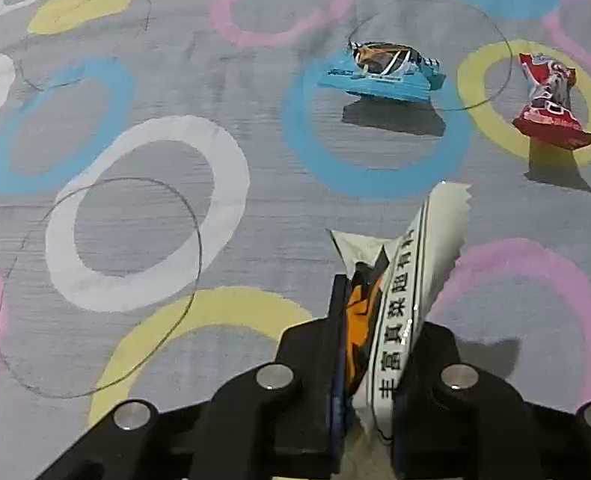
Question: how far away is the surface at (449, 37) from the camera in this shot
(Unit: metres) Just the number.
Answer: 0.260

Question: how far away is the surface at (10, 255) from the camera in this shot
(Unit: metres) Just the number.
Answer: 0.208

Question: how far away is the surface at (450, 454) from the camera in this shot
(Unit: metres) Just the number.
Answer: 0.064

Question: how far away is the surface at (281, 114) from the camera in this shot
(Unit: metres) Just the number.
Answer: 0.236

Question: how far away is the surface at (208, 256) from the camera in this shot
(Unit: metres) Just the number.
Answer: 0.199

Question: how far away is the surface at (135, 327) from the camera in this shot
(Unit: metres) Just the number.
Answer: 0.186

